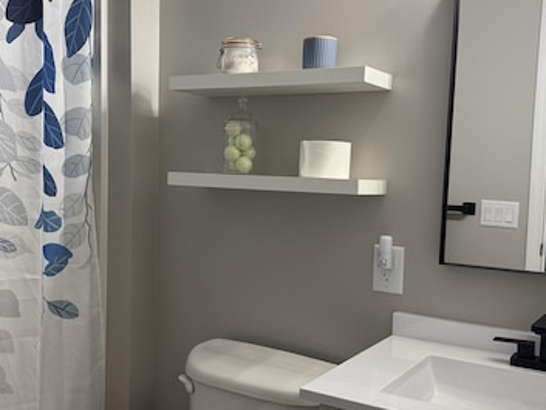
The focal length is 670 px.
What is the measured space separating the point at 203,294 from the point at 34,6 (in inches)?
40.6

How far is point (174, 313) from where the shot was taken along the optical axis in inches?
89.2

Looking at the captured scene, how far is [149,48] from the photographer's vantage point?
2.19m

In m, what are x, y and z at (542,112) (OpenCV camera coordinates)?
(0.64, -0.22, 1.66)

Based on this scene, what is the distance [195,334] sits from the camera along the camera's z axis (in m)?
2.23

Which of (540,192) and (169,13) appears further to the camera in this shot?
(169,13)

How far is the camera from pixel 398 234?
6.16 feet

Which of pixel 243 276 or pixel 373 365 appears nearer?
pixel 373 365

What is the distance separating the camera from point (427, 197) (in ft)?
6.00

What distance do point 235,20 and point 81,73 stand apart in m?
0.51

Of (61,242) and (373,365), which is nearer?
(373,365)

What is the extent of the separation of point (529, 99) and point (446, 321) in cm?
60

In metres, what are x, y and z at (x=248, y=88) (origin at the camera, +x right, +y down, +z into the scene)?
(-0.07, -0.33, 1.88)

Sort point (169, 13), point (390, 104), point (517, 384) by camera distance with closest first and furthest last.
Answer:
point (517, 384) < point (390, 104) < point (169, 13)

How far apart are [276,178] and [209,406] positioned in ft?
2.18

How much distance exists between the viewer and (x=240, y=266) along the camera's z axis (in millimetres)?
2129

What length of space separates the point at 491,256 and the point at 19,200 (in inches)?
50.5

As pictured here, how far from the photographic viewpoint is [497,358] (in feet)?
5.55

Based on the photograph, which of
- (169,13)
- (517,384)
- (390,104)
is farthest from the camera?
(169,13)

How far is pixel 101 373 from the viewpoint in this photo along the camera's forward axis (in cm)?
216

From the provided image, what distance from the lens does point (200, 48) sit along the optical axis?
2161 millimetres

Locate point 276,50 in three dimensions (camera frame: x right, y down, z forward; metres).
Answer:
(0.01, -0.47, 2.03)

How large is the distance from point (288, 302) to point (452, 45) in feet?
2.85
